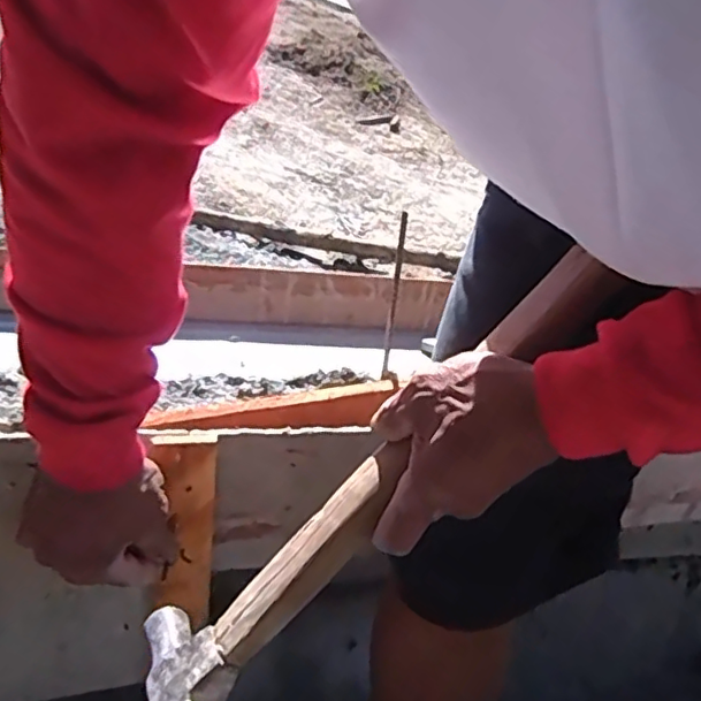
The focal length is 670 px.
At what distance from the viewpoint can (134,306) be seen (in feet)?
1.23

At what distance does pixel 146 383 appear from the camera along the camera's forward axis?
408 mm

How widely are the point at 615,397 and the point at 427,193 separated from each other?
244.8 cm

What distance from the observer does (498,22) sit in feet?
0.72

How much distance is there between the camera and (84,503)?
429 millimetres

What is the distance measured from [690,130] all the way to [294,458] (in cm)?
39.3

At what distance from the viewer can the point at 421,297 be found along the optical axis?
34.49 inches

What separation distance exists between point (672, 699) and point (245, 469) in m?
0.70

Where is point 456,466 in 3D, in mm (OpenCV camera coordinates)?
(52, 56, 321)

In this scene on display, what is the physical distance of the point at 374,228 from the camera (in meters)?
2.25

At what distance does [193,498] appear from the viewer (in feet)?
1.62

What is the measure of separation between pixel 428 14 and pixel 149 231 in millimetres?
173

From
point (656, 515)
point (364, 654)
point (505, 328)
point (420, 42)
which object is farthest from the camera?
point (364, 654)

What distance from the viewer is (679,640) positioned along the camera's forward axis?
35.29 inches

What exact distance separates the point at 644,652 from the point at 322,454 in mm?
652

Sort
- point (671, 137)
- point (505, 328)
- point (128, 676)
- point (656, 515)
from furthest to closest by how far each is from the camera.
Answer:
1. point (656, 515)
2. point (128, 676)
3. point (505, 328)
4. point (671, 137)

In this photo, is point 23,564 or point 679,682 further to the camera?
point 679,682

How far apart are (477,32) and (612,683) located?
0.89 metres

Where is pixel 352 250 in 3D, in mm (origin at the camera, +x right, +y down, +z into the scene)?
(9, -291, 1961)

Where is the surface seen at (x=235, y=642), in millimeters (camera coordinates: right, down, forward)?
(-60, 155, 356)

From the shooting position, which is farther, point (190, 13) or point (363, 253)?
point (363, 253)

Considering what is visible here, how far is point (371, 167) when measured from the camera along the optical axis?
2.80 metres
